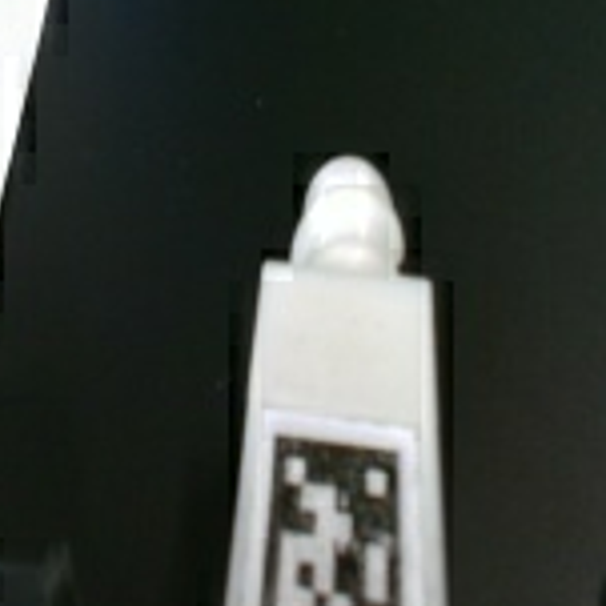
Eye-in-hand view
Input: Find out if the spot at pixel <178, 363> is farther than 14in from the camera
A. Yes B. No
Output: B
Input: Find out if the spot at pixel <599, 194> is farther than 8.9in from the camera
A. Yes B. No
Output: B
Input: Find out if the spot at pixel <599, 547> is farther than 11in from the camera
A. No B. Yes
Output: A
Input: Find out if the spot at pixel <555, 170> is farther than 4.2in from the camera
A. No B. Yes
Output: B
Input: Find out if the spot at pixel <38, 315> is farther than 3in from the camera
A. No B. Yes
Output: B
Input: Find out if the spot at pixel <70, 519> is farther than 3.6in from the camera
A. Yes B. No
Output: A
